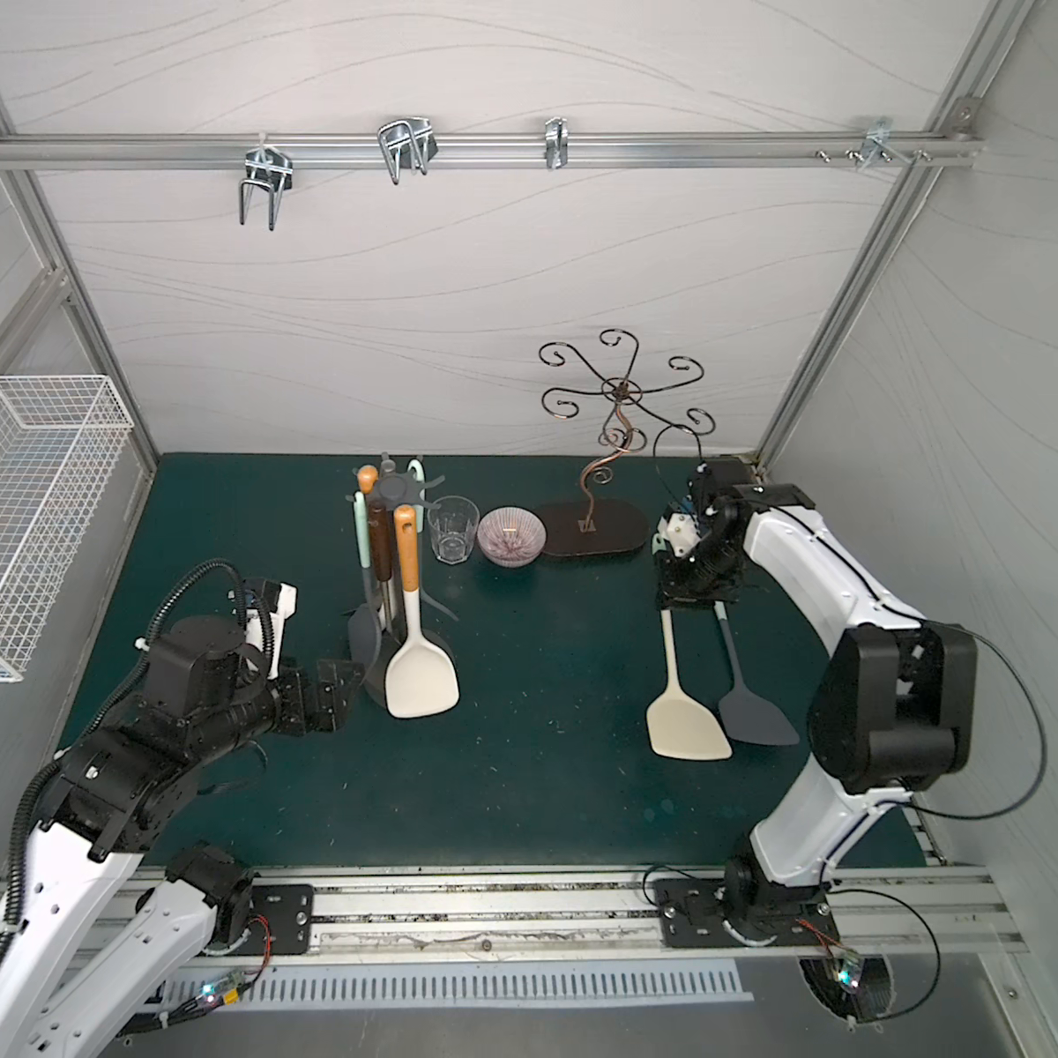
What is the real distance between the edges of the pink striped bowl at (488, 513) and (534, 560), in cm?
11.0
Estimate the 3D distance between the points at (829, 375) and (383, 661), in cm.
89.6
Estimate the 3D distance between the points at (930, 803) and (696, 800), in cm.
33.8
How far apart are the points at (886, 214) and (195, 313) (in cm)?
102.3
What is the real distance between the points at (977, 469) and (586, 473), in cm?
48.0
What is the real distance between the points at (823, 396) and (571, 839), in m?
0.845
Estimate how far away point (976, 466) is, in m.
0.789
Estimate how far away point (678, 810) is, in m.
0.833
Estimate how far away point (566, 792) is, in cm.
84.7
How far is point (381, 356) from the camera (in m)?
1.102
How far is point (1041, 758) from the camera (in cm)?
44.4
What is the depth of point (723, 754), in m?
0.780
